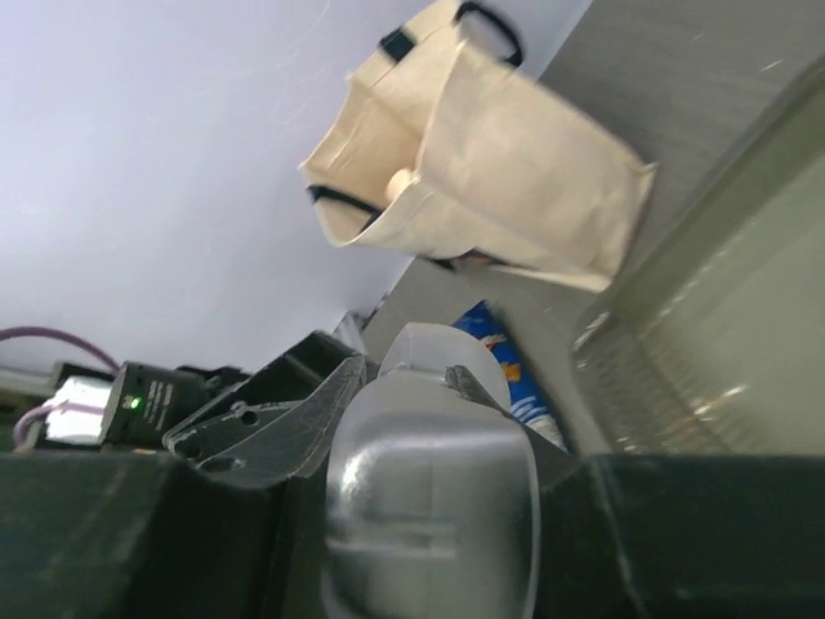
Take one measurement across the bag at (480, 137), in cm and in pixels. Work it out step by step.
Real size ~ 37.4 cm
Endpoints: (341, 113), (653, 167)
Apparent size = sqrt((653 - 341)**2 + (167 - 113)**2) = 317 px
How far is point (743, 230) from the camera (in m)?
0.45
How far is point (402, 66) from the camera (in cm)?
62.8
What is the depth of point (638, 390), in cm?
41.6
